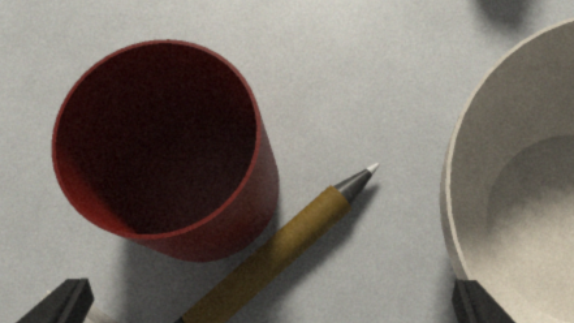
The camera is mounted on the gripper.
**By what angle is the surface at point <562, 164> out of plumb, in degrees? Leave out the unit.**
90

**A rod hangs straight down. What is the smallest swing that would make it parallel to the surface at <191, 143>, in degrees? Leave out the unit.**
90

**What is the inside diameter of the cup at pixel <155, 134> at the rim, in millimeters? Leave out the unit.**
81

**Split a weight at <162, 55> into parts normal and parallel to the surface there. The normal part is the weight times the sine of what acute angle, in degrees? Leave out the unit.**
0

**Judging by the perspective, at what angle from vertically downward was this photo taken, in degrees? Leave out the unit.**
19

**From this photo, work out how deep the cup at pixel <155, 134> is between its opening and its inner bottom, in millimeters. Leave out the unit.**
74

